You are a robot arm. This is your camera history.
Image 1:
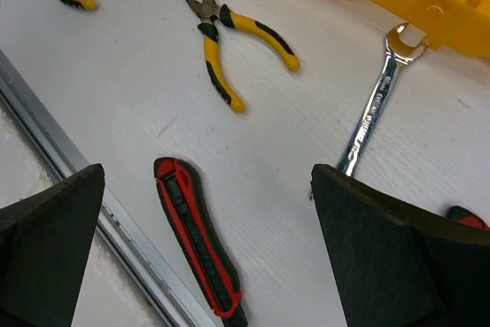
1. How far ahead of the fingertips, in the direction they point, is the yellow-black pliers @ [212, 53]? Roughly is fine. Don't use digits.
eighteen centimetres
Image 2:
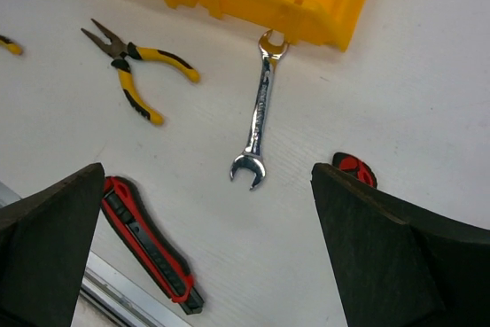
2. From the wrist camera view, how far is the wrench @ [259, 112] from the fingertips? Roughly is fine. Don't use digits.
twenty-two centimetres
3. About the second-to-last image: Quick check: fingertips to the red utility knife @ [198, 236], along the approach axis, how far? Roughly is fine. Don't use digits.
four centimetres
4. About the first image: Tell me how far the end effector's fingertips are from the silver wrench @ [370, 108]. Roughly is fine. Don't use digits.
twenty centimetres
